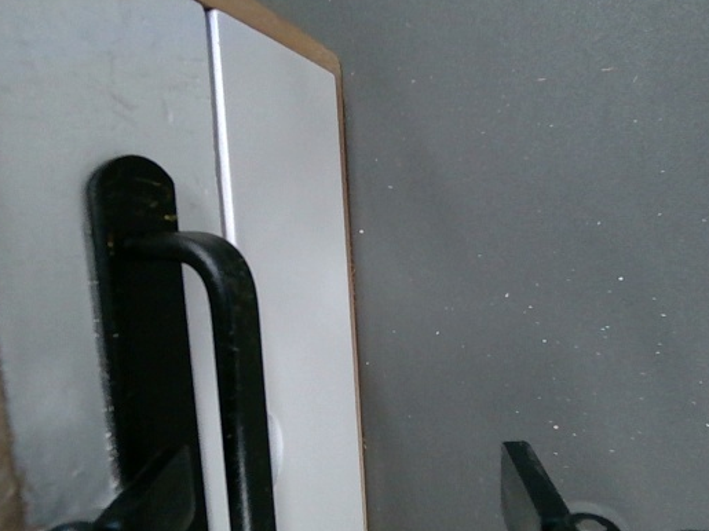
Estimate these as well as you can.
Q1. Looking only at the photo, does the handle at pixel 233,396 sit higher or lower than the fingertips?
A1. Higher

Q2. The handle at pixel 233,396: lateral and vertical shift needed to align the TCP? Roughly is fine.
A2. Left 3 centimeters and up 3 centimeters

